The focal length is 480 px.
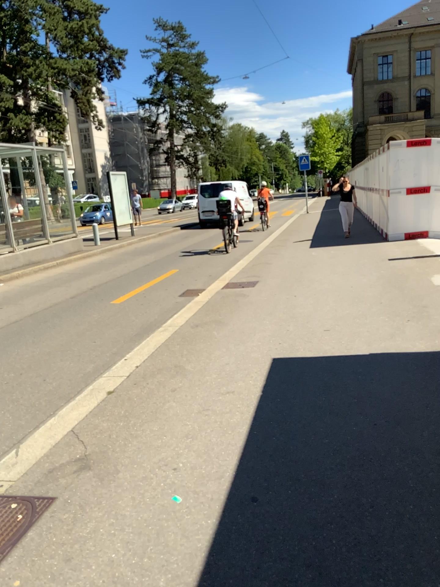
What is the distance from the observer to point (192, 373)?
391 cm

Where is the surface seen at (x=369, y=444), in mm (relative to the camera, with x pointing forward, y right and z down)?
(2631, 804, 831)

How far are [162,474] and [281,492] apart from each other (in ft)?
2.11

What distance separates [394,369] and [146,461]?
6.56 feet

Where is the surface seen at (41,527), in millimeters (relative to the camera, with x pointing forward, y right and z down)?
(2195, -814, 1067)

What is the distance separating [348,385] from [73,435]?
1881 mm

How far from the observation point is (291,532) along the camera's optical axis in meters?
2.03

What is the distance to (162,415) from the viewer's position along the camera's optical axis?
3217mm

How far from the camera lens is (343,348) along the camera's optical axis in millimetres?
4211

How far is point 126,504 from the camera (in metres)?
2.31

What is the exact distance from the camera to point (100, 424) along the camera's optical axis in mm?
3180

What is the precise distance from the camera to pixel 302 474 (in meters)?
2.41

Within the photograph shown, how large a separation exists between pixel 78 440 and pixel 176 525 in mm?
1114

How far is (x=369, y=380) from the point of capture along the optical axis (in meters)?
3.46

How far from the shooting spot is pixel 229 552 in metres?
1.94

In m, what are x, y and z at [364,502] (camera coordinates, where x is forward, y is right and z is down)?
(2.17, 0.64, 0.94)

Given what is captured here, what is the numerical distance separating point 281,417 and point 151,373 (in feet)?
4.45
